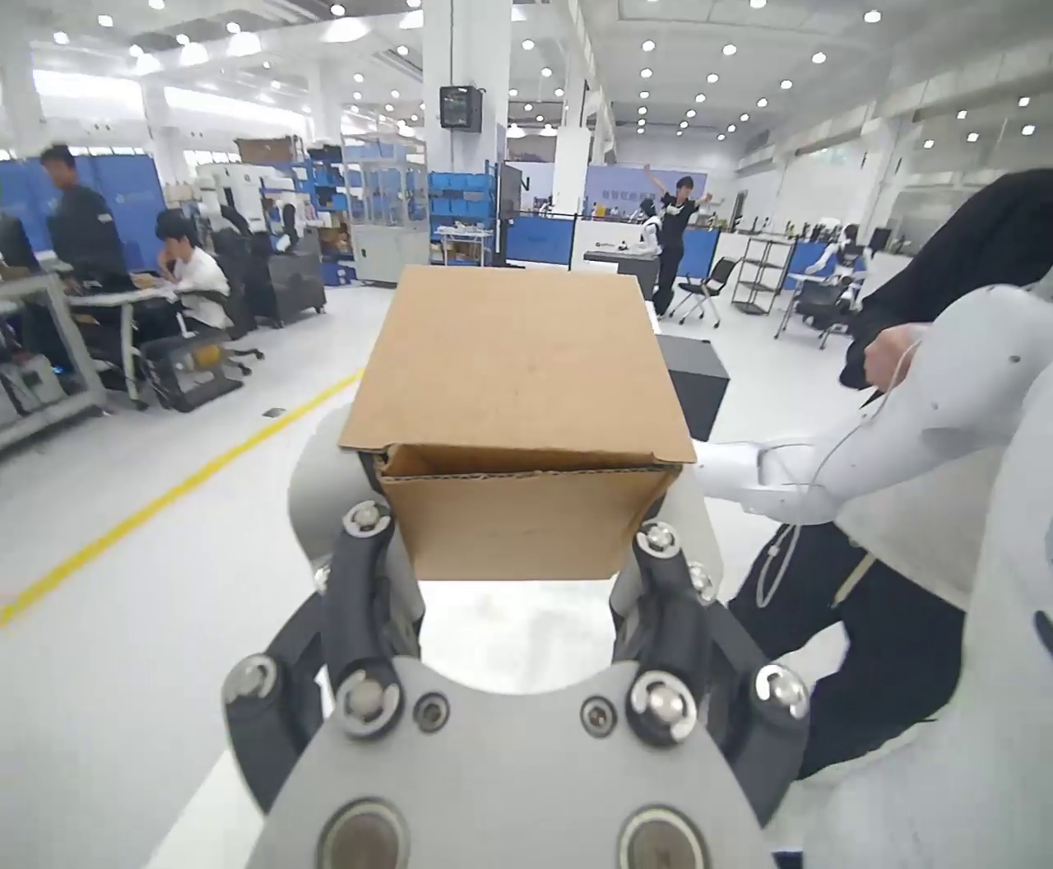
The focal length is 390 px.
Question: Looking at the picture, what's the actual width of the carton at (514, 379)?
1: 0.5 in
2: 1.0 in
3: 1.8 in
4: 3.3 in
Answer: 4

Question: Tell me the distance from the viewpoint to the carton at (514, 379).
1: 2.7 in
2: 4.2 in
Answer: 2

